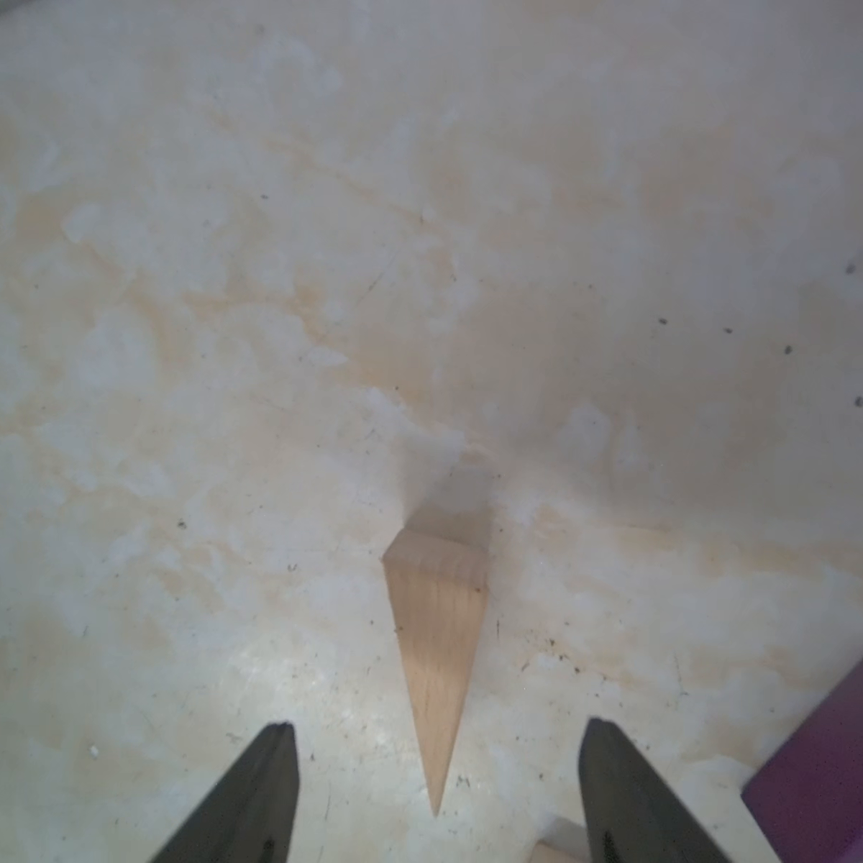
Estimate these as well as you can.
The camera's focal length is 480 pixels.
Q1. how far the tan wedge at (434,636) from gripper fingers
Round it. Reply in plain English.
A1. 3 cm, roughly.

